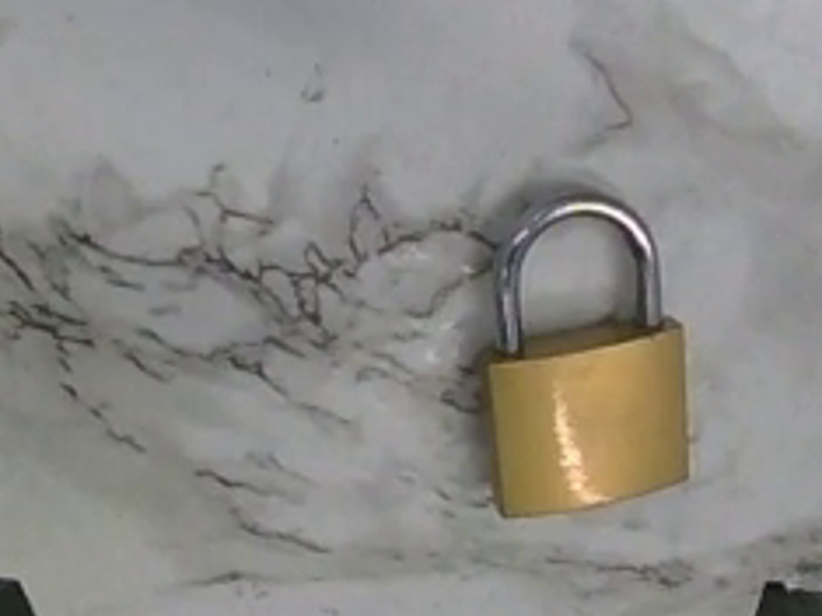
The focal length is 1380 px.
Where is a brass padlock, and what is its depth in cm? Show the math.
Pixel: (592, 400)
Edge pixels: (575, 197), (595, 505)
Span in pixels = √((595 - 575)² + (505 - 197)²) = 309 px
Physical span ≈ 5.5 cm
Depth = focal length · physical span / span in pixels = 1380 · 5.5 / 309 = 24.6 cm
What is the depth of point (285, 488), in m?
0.252
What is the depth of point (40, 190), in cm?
22.0
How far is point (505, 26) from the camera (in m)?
0.225
